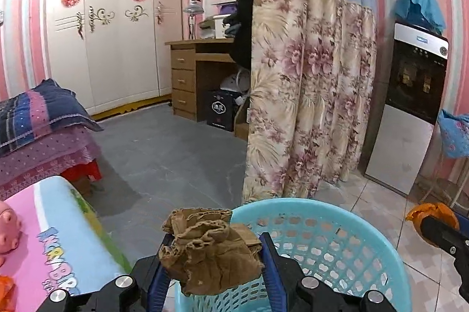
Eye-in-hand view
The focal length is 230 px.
When the light blue plastic basket seen at [375, 258] is moved over to the crumpled brown paper wad, does it end up farther from the camera or closer to it?
Answer:
closer
To bring the light blue plastic basket seen at [375, 258] to the crumpled brown paper wad, should the robot move it toward the left or the right side of the image?
Answer:
left
Is a finger opening of 3 inches too small for the crumpled brown paper wad? Answer yes or no.
Answer:
No
